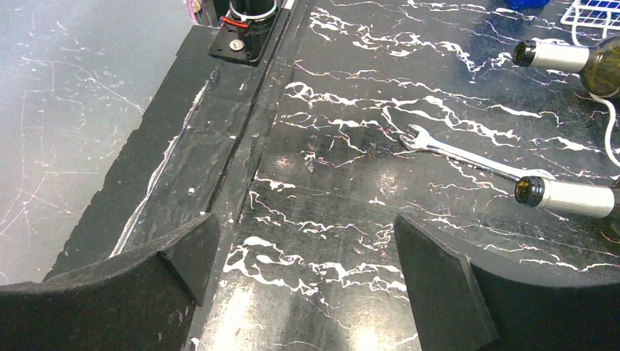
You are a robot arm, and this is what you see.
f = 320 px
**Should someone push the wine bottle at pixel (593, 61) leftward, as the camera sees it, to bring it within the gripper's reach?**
yes

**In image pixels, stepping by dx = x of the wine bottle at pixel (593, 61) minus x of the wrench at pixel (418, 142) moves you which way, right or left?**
right

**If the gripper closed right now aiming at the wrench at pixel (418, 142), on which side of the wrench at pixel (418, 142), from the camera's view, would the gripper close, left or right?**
left

